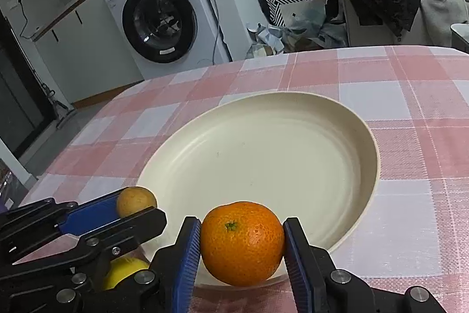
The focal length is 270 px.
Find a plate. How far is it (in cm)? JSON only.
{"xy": [300, 155], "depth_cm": 22.8}
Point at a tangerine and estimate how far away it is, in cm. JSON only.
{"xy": [241, 238], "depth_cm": 11.0}
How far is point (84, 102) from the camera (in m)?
2.431
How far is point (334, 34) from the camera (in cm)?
160.6
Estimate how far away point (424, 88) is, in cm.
24.7
